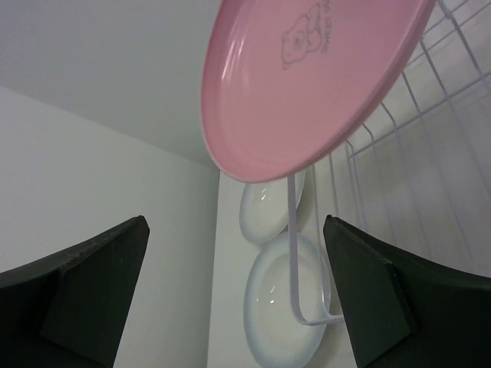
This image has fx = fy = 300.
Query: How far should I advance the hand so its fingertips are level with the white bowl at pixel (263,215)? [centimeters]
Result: 23.3 centimeters.
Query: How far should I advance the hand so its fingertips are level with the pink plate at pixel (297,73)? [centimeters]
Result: 9.2 centimeters.
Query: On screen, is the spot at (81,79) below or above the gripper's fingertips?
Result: Above.
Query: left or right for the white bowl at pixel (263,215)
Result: Right.
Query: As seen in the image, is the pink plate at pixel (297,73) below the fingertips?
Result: No.
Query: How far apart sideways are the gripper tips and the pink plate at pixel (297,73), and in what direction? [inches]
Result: Right by 1.5 inches.
